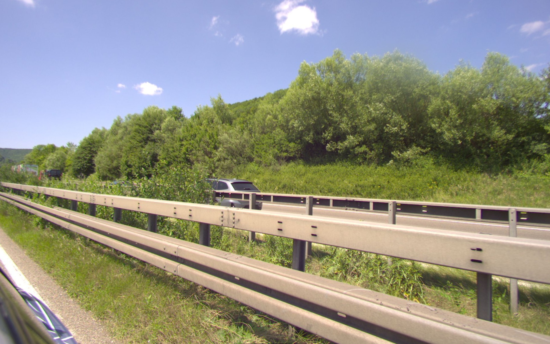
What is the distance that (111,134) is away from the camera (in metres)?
71.6

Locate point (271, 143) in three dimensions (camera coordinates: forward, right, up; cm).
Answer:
(3488, 14, 328)

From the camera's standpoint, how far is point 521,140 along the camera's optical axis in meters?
19.8

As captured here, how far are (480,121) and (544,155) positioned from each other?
4.31 metres

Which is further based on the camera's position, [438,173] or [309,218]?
[438,173]

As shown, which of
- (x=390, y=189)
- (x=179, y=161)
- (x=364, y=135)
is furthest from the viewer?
(x=179, y=161)

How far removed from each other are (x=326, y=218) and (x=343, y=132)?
1644 cm

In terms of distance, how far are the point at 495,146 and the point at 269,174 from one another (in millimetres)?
19986

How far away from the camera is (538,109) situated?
1976 cm

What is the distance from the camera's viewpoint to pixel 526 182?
18.5 m

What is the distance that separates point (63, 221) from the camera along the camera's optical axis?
5924 mm

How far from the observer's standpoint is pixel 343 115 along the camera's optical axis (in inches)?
1082

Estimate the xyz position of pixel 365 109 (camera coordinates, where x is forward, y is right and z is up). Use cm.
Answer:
(2521, 833, 523)

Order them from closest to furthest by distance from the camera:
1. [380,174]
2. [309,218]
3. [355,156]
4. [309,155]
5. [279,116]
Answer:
[309,218] → [380,174] → [355,156] → [309,155] → [279,116]

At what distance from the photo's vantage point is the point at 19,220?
8.26 m

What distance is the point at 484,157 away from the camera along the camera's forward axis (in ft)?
70.5

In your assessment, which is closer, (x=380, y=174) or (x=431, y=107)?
(x=431, y=107)

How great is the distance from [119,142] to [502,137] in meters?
65.2

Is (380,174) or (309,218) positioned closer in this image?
(309,218)

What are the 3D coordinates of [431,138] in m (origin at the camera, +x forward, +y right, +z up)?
(24.22, 13.64, 2.68)

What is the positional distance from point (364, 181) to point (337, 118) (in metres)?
6.44

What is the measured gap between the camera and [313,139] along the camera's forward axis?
94.8 ft

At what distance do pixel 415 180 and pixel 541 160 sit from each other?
775cm
